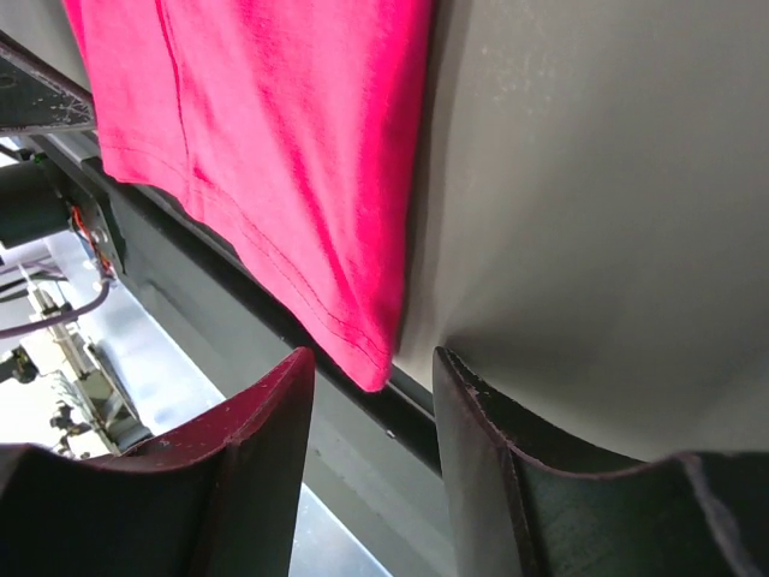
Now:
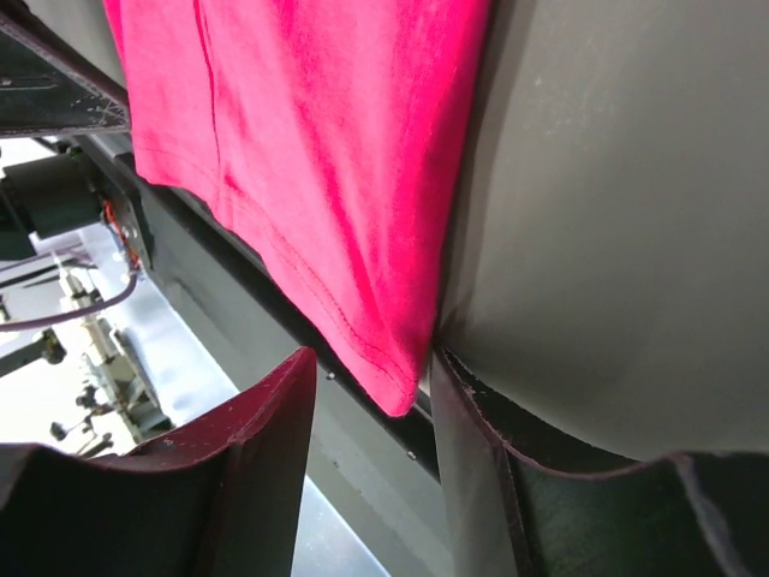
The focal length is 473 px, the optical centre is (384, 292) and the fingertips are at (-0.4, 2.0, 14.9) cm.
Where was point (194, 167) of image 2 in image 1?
[162, 163]
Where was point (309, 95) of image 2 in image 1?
[272, 79]
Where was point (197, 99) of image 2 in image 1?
[162, 93]
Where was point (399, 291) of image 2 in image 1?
[368, 264]
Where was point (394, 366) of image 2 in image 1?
[367, 341]
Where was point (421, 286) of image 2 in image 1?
[388, 256]
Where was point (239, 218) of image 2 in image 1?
[210, 210]
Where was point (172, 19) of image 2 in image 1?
[133, 14]
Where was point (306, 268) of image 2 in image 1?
[278, 253]
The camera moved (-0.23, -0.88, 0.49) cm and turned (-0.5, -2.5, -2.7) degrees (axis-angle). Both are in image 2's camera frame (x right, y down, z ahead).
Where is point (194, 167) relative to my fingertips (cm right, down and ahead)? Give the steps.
Same point in image 1: (162, 163)
Lens distortion: small
Without the rotation = (162, 163) rotated by (0.5, 2.5, 2.7) degrees = (192, 151)
Parallax in y = 151 - 167 = -16 px
Pixels from centre = 151 - 292 = -141 px
Depth = (focal length × move down - pixels from centre × move ahead) / parallax = (473 × (-0.88) - (-141) × 0.49) / (-16) = (-416.24 - (-69.09)) / (-16) = -347.15 / (-16) = 21.7 cm
Right of the camera = (x - centre x) × depth / focal length = (194 - 384) × 21.7 / 473 = -8.7 cm
Down from the camera = (y - centre y) × depth / focal length = (167 - 292) × 21.7 / 473 = -5.7 cm
From the fingertips = (right, down, depth) - fingertips = (-8.7, -5.7, 21.7) - (-0.4, 2.0, 14.9) = (-8.3, -7.7, 6.8) cm
If I closed now, would that point be between the fingertips? no
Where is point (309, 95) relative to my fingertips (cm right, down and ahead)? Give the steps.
Same point in image 1: (272, 79)
Lens distortion: small
Without the rotation = (272, 79) rotated by (0.5, 2.5, 2.7) degrees = (303, 71)
Parallax in y = 71 - 95 = -24 px
Pixels from centre = 71 - 292 = -221 px
Depth = (focal length × move down - pixels from centre × move ahead) / parallax = (473 × (-0.88) - (-221) × 0.49) / (-24) = (-416.24 - (-108.29)) / (-24) = -307.95 / (-24) = 12.8 cm
Right of the camera = (x - centre x) × depth / focal length = (309 - 384) × 12.8 / 473 = -2.0 cm
Down from the camera = (y - centre y) × depth / focal length = (95 - 292) × 12.8 / 473 = -5.3 cm
From the fingertips = (right, down, depth) - fingertips = (-2.0, -5.3, 12.8) - (-0.4, 2.0, 14.9) = (-1.6, -7.3, -2.1) cm
If I closed now, would that point be between the fingertips? no
